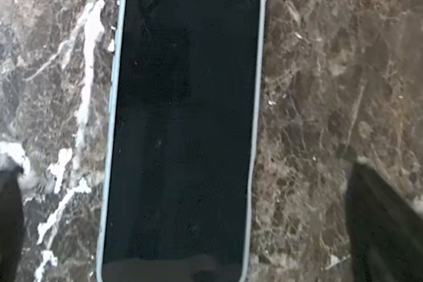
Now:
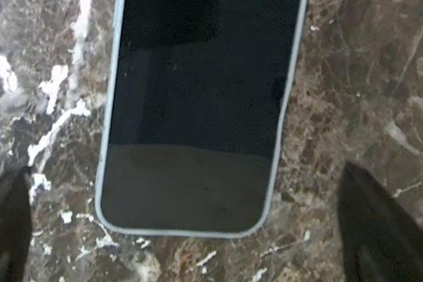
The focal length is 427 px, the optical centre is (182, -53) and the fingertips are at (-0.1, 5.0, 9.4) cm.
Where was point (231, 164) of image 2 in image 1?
[211, 232]
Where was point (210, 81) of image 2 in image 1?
[189, 154]
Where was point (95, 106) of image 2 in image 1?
[95, 183]
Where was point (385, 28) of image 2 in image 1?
[329, 98]
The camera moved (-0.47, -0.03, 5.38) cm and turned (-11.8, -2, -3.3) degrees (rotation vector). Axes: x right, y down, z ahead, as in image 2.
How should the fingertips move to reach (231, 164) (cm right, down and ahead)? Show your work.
In image 1: (211, 232)
Lens distortion: small, but non-square pixels can throw off triangulation
Estimated depth ≈ 18.6 cm
Right of the camera ≈ 2.1 cm
Down from the camera ≈ 8.9 cm
From the fingertips = (right, down, depth) - fingertips = (2.1, 8.9, 18.6) - (-0.1, 5.0, 9.4) = (2.2, 3.9, 9.2) cm
If I closed now, would that point be between the fingertips? no
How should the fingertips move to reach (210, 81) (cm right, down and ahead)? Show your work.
In image 1: (189, 154)
Lens distortion: small, but non-square pixels can throw off triangulation
Estimated depth ≈ 17.9 cm
Right of the camera ≈ 1.2 cm
Down from the camera ≈ 5.3 cm
From the fingertips = (right, down, depth) - fingertips = (1.2, 5.3, 17.9) - (-0.1, 5.0, 9.4) = (1.3, 0.3, 8.5) cm
If I closed now, would that point be between the fingertips? no
